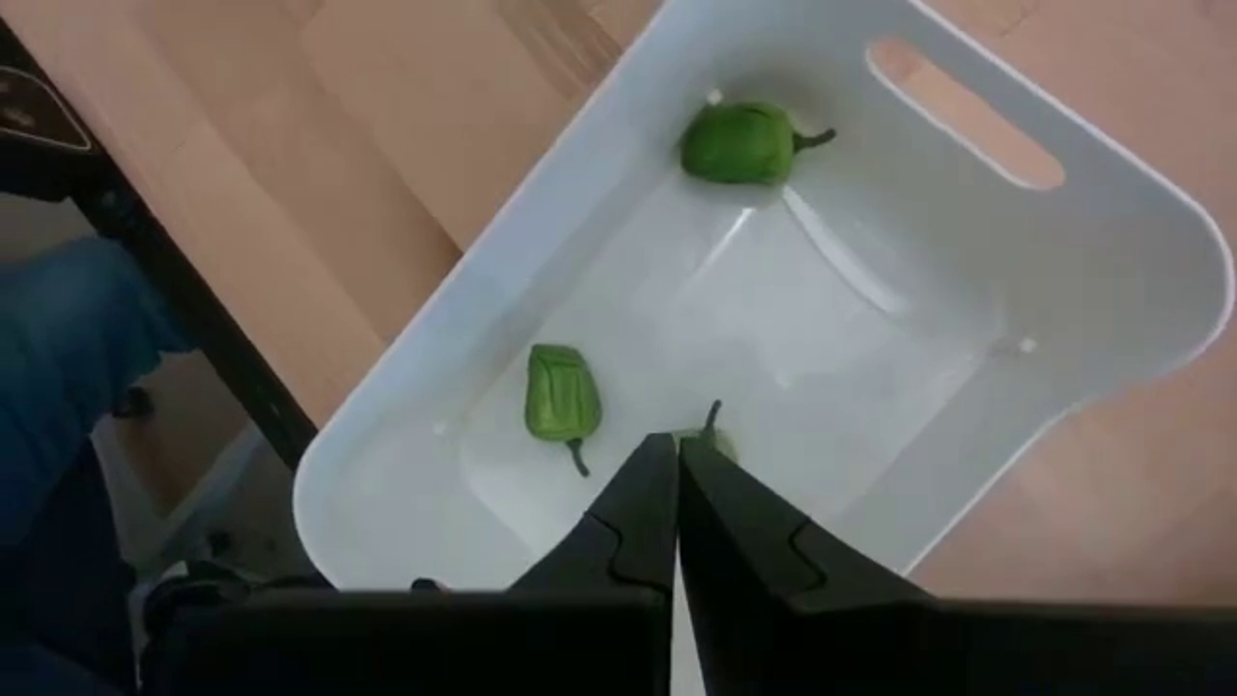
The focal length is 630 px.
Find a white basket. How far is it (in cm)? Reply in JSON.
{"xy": [903, 302], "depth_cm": 21.3}
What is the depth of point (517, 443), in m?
0.24
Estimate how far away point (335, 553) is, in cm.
16.4
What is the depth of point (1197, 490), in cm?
20.1
